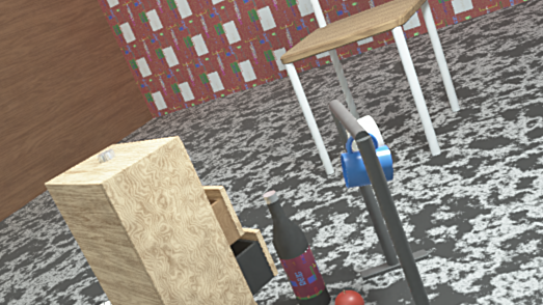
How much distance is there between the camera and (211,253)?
1111 millimetres

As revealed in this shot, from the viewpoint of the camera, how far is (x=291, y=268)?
1.28m

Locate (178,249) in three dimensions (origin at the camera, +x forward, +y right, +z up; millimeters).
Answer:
(1059, -178, -185)

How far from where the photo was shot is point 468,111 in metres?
2.16

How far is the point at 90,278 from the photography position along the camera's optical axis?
2.03 metres

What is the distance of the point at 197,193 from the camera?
1.10 m

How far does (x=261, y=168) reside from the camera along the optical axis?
97.21 inches

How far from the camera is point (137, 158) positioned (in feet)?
3.40

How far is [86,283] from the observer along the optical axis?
2.00 meters

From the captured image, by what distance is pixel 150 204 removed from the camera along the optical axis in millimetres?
1023
